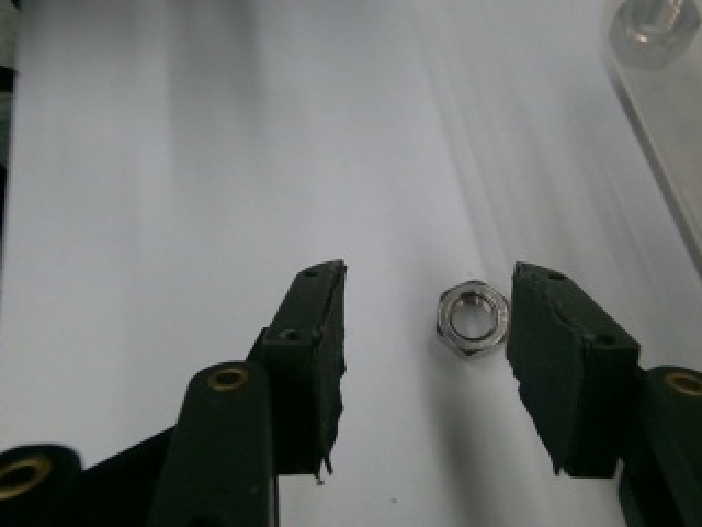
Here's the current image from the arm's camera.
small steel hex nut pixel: (470, 319)
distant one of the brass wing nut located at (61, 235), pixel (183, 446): Can't see any brass wing nut
